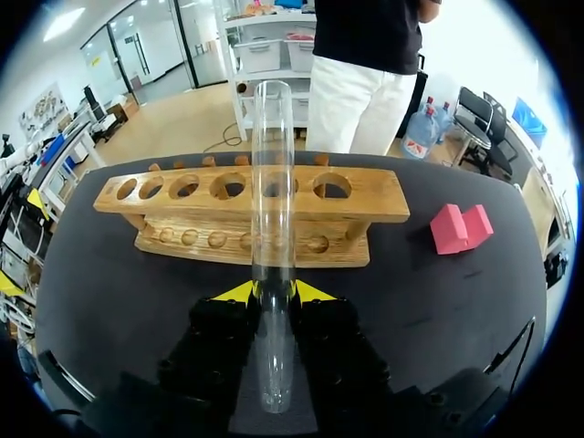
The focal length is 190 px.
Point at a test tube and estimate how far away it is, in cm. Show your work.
Location: (272, 140)
Opposite edges: (252, 246), (294, 246)
Size in the image = 294 - 252 = 42 px
Real size ~ 2.0 cm
Distance = focal length * real size / size in the image = 190 * 2.0 / 42 = 9.0 cm
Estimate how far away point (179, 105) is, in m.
2.255
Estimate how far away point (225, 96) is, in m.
2.186
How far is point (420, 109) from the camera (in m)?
1.130
